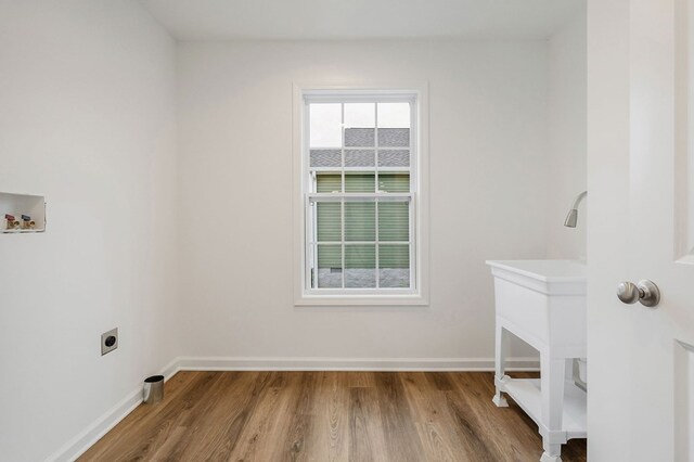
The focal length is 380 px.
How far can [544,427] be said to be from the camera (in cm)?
178

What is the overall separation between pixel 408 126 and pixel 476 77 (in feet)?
2.02

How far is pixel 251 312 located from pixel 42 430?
141 cm

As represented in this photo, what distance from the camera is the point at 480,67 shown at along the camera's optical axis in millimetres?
2865

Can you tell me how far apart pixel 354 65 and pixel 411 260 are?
5.20ft

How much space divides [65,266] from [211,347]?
53.9 inches

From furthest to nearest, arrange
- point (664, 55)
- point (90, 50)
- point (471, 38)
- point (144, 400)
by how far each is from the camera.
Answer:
1. point (471, 38)
2. point (144, 400)
3. point (90, 50)
4. point (664, 55)

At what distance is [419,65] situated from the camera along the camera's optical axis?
9.41 feet

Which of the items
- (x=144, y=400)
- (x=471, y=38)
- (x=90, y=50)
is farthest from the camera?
(x=471, y=38)

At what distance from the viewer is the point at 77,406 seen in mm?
1853

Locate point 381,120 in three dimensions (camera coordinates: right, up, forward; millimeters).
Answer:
(277, 891, 3041)

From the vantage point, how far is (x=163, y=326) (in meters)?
2.69

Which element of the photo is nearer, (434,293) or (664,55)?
(664,55)

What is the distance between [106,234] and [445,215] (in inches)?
88.2

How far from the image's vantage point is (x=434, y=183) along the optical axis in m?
2.88

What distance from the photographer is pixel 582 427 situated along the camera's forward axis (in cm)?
178

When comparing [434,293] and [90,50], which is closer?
[90,50]

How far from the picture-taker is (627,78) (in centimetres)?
119

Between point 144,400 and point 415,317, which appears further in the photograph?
point 415,317

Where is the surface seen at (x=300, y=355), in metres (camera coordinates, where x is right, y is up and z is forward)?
(-0.36, -0.96, 2.89)

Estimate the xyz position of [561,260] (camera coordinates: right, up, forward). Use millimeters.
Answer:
(1360, -189, 2385)

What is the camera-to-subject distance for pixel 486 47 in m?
2.86

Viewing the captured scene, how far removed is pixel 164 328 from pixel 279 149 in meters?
1.56
